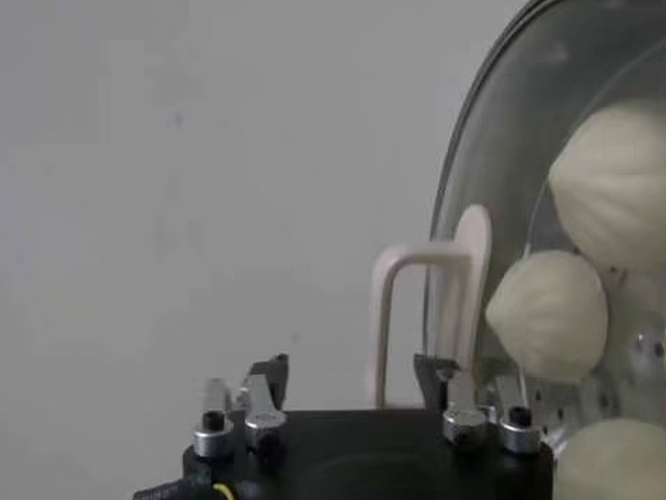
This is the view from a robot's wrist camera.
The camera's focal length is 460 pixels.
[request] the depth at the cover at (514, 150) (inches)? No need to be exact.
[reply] roughly 12 inches
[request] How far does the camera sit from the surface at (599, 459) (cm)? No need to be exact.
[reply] roughly 20 centimeters
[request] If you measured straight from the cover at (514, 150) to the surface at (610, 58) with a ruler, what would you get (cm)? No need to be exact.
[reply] roughly 8 centimeters
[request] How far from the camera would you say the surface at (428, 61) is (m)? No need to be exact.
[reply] roughly 0.50 meters
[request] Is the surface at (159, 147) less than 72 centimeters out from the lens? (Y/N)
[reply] Y
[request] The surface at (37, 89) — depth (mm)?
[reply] roughly 488 millimeters
